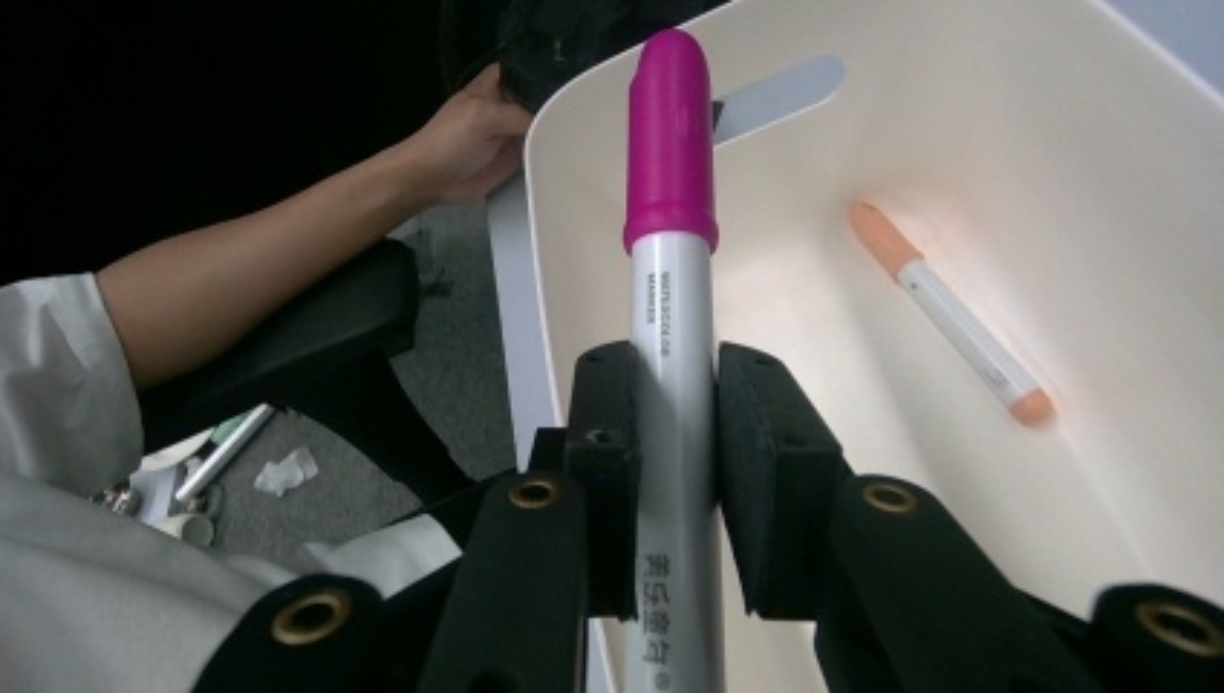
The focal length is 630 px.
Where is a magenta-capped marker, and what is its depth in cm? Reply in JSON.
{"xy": [668, 90], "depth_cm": 13.7}
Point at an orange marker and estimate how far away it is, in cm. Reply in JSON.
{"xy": [1008, 382], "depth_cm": 26.2}
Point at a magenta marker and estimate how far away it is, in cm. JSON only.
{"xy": [674, 639], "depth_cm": 8.4}
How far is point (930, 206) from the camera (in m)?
0.312
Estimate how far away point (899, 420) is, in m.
0.283
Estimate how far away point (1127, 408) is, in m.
0.234
